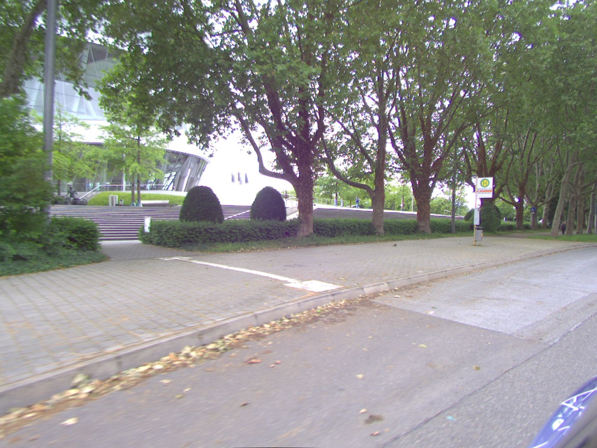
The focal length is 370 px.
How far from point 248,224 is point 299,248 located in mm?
3168

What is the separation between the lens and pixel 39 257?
28.7 ft

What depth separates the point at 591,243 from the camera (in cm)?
2485

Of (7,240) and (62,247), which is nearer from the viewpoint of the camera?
(7,240)

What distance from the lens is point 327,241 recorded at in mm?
17984

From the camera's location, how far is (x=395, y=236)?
22.9 meters

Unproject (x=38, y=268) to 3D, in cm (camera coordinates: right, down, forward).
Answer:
(-582, 96, 796)

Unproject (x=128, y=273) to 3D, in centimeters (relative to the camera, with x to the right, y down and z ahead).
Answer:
(-367, 103, 779)

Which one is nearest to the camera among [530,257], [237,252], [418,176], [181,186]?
[237,252]

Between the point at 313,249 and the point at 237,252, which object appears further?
the point at 313,249

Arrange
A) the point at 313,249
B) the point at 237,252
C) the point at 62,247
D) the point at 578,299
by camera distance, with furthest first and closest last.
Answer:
the point at 313,249
the point at 237,252
the point at 62,247
the point at 578,299

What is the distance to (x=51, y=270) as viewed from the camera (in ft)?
26.2

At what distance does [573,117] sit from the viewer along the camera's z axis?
25.3 m

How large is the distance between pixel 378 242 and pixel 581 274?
9.29 metres

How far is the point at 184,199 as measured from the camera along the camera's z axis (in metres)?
16.4

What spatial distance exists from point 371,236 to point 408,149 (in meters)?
11.8

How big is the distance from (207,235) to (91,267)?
656cm

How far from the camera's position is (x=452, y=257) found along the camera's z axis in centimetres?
1217

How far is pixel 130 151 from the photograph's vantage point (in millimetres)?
33087

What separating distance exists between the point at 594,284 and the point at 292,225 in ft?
40.0

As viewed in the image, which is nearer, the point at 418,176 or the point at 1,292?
the point at 1,292

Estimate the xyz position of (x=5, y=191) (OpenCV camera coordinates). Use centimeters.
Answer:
(-663, -70, 799)

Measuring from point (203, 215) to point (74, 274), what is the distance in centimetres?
873
